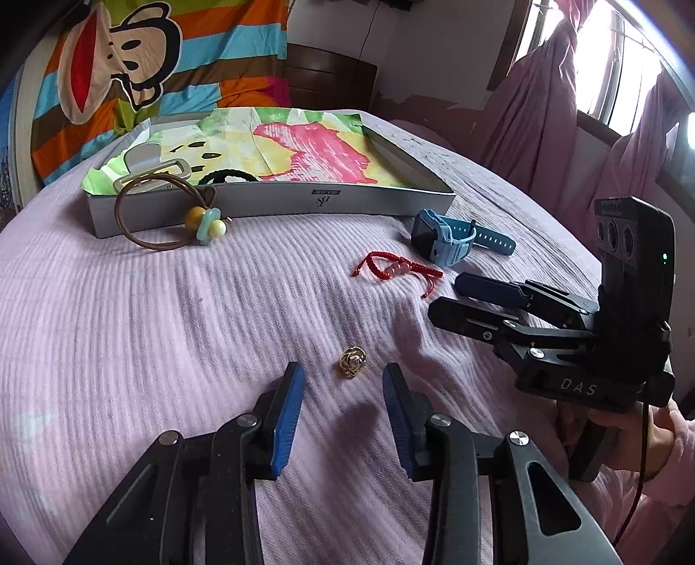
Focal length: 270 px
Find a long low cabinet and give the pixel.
not in this picture

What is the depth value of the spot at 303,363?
approx. 12.1 cm

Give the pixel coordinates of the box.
278,204

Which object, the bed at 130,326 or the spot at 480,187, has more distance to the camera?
the spot at 480,187

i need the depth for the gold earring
approx. 12.7 cm

